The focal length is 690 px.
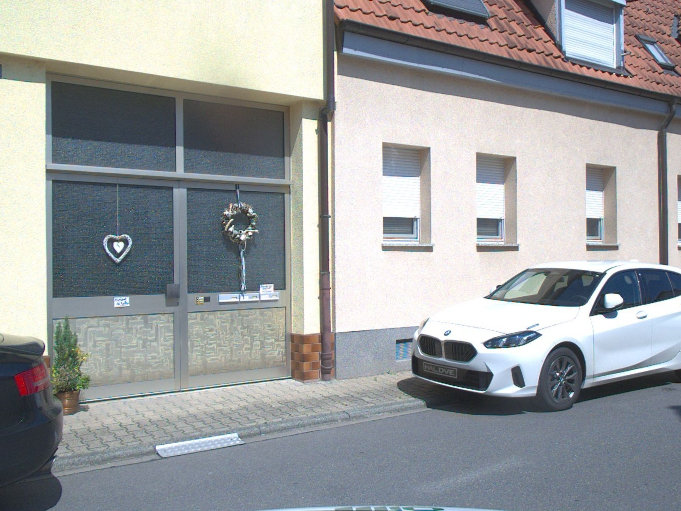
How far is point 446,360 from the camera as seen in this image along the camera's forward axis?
7.30m

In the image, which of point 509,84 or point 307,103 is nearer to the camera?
point 307,103

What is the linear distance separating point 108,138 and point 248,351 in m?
2.81

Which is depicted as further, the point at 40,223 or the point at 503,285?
the point at 503,285

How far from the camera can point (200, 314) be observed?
25.9ft

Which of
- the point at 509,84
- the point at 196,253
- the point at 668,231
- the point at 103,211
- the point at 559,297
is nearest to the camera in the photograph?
the point at 103,211

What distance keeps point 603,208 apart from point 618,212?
27 cm

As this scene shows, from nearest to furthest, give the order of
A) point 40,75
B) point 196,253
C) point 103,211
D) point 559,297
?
point 40,75 → point 103,211 → point 196,253 → point 559,297

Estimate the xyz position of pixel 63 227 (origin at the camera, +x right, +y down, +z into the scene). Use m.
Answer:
(-2.84, -0.28, 7.10)

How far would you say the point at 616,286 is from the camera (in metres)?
8.29

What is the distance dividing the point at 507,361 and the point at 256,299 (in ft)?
10.3

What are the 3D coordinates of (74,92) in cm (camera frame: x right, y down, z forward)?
(-276, -161, 716)

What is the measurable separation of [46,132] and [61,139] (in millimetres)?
287

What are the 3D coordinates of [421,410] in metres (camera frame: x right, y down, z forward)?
(0.86, 1.57, 7.32)

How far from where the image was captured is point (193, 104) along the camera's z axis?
26.0 ft

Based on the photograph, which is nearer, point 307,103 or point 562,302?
point 562,302

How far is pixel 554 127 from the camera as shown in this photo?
10855mm

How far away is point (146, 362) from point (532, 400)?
4.14 meters

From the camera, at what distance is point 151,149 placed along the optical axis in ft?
25.1

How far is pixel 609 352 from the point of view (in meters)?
7.44

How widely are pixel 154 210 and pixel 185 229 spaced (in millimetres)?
411

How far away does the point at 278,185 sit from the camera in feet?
27.8

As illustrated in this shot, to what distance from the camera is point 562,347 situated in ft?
23.1
